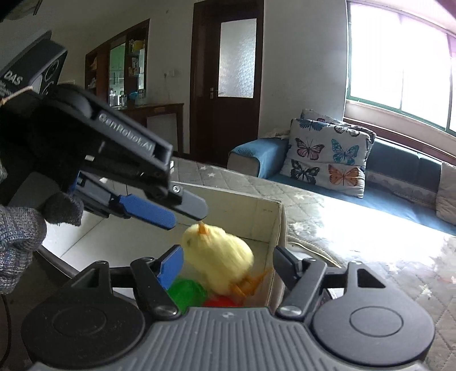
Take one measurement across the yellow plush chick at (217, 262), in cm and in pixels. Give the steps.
Actual size ≈ 5.0 cm
Edges: (203, 275), (243, 241)
Size in the image = √((243 - 203)² + (275 - 241)²) = 52 px
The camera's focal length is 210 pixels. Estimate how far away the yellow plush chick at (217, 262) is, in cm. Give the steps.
Distance = focal length · actual size / size in the image = 210 · 5.0 / 52 = 20.2 cm
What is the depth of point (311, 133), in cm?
137.7
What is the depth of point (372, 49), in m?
1.508
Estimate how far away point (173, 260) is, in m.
0.107
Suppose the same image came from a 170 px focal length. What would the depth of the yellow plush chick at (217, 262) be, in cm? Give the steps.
Distance = focal length · actual size / size in the image = 170 · 5.0 / 52 = 16.3 cm
